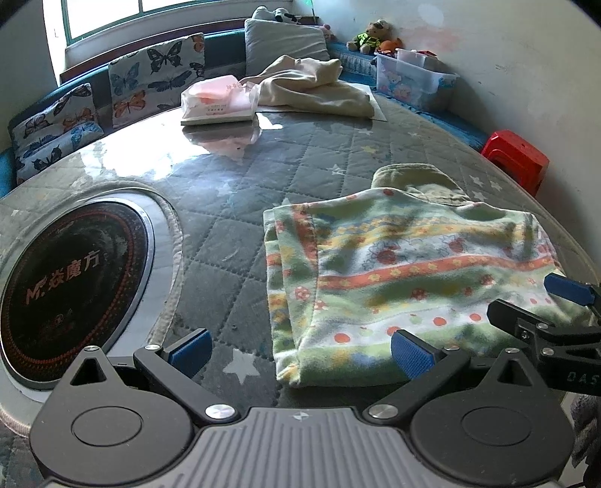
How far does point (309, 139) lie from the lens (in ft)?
1.176

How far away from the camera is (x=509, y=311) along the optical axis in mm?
147

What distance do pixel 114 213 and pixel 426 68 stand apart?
157.7 cm

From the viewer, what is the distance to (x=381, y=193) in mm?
237

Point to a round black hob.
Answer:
(68, 285)

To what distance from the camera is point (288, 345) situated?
17.3cm

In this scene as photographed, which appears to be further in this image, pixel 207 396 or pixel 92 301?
pixel 92 301

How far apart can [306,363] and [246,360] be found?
5.2cm

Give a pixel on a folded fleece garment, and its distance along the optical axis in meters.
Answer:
[394, 282], 0.194 meters

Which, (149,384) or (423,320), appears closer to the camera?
(149,384)

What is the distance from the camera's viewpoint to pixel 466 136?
112.3 centimetres

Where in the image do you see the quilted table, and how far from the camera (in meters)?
[240,210], 0.264 meters

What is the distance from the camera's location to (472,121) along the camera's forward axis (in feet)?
4.119

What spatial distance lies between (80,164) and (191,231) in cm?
32.2

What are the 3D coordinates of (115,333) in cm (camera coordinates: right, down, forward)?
(-14.9, 5.5, 18.2)

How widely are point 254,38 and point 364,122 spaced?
1.623m

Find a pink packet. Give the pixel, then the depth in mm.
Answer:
[218,100], 366 mm

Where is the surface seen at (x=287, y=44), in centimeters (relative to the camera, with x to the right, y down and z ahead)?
(-10.9, -147.0, 144.7)

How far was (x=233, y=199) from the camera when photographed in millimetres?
275

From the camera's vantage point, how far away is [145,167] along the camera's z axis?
12.53 inches

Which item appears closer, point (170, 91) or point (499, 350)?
point (499, 350)
